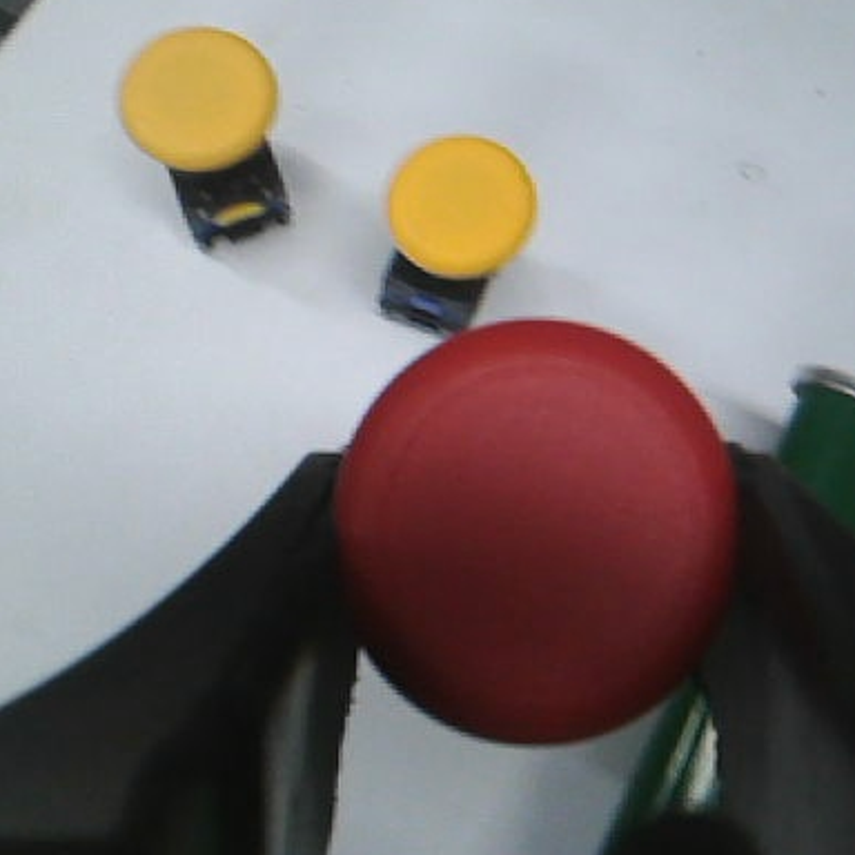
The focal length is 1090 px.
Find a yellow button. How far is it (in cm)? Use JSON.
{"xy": [199, 92], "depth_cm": 26.8}
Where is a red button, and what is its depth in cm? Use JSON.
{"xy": [535, 502], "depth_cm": 9.9}
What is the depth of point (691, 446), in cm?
10.1
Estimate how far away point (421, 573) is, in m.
0.098
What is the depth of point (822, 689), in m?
0.076
